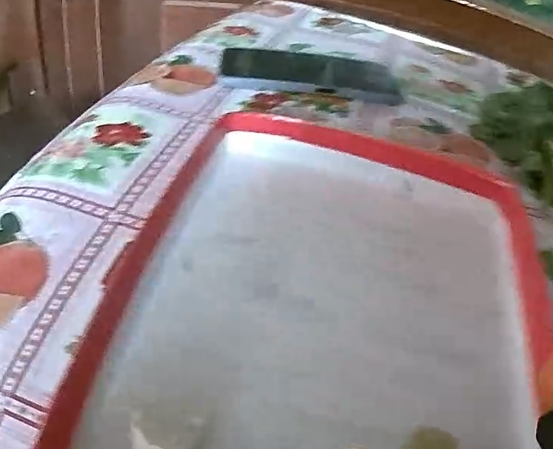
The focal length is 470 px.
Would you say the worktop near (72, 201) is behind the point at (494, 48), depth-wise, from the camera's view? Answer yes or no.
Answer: No
